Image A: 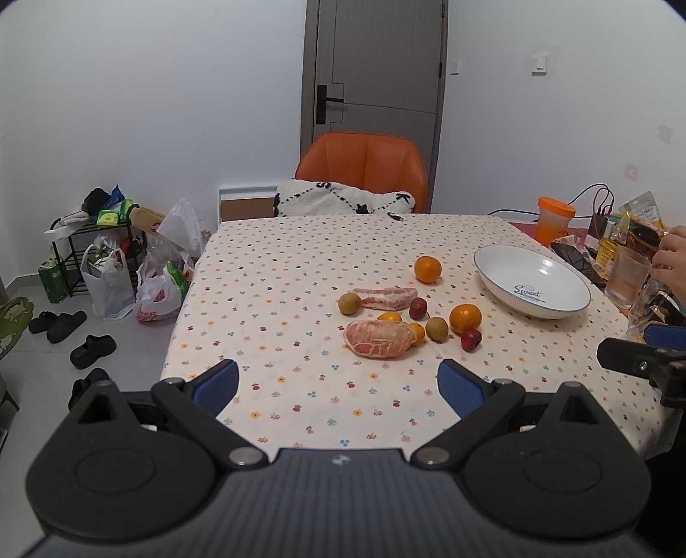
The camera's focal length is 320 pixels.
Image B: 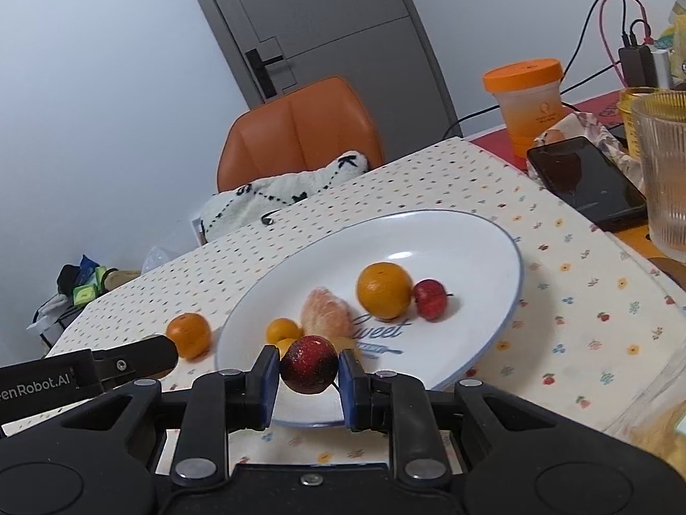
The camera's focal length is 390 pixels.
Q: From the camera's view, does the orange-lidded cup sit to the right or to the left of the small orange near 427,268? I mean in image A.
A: right
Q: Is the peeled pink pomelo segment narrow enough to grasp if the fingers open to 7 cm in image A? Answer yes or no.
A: yes
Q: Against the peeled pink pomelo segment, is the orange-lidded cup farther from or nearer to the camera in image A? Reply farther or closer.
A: farther
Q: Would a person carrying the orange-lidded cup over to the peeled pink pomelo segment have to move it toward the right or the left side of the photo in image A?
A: left
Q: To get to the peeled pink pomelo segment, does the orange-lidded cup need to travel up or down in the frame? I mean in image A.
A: down
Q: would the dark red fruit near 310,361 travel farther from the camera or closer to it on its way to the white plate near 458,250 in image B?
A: farther
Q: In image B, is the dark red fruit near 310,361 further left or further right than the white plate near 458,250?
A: left
